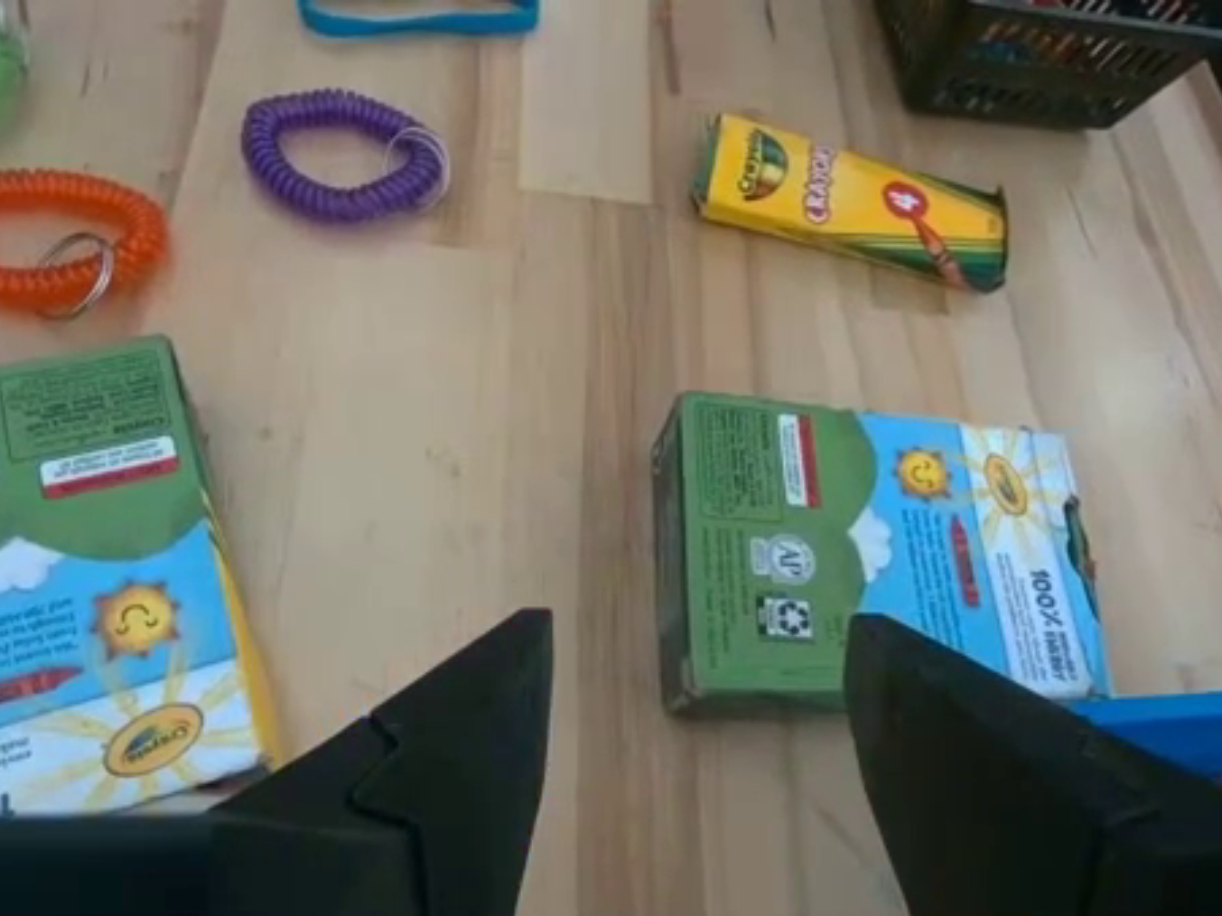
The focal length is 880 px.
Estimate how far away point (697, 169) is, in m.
0.28
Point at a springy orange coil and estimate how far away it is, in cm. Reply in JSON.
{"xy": [31, 288], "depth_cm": 21.0}
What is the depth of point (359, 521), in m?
0.21
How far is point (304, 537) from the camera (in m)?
0.20
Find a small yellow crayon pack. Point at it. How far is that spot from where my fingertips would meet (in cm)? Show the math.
Where the fingertips would meet: at (719, 641), depth ≈ 10.9 cm
Small yellow crayon pack: at (789, 188), depth ≈ 26.9 cm
Forward = object depth − fingertip depth = 26.9 − 10.9 = 16.0 cm
Right of the fingertips ≈ 3.7 cm
Down from the fingertips ≈ -11.2 cm
Distance = √(forward² + right² + down²) = √(16.0² + 3.7² + (-11.2)²) = 19.9 cm
